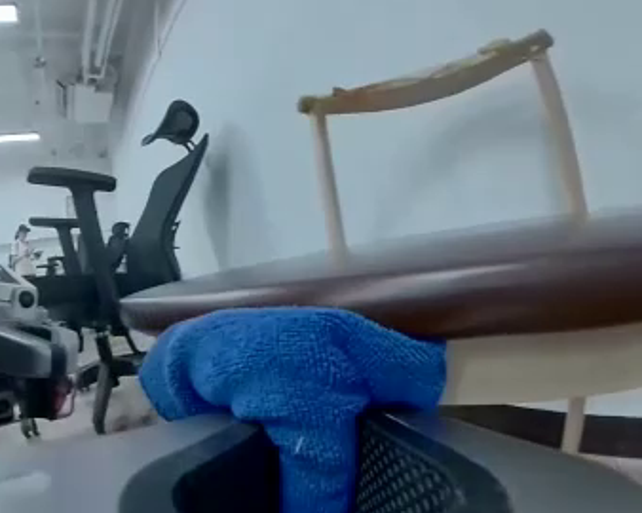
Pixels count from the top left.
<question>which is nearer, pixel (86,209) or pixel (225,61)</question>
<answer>Pixel (86,209).</answer>
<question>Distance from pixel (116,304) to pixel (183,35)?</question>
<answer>Roughly 171.0 cm.</answer>
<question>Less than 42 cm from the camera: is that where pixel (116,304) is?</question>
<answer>No.</answer>
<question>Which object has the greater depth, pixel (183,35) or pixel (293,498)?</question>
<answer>Pixel (183,35).</answer>
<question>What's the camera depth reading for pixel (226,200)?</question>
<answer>Roughly 120.6 cm.</answer>
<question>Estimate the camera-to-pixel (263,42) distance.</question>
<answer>Roughly 88.0 cm.</answer>
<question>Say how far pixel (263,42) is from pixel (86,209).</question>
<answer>Roughly 79.4 cm.</answer>
